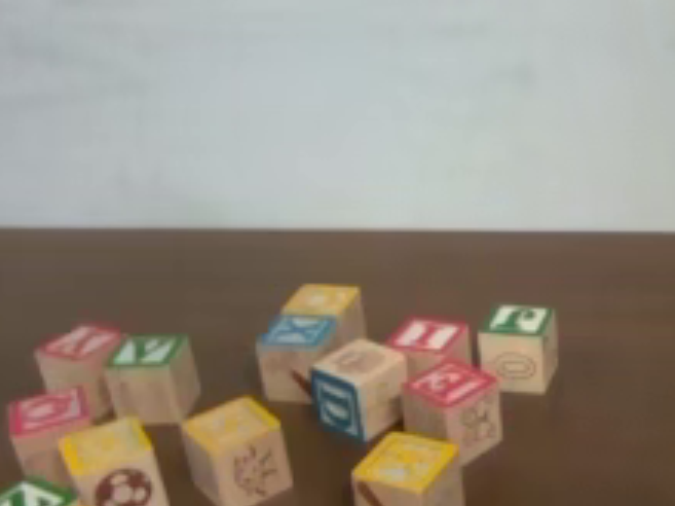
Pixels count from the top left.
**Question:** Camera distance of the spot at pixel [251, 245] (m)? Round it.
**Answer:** 0.66 m

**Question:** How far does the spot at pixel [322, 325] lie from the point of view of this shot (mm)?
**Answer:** 477 mm

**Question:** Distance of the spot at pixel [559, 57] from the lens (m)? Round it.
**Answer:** 0.58 m

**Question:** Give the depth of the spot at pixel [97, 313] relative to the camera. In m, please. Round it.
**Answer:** 0.60 m

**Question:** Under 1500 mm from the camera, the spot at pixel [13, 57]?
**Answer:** Yes

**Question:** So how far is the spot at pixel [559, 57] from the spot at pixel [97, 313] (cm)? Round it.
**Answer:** 30 cm

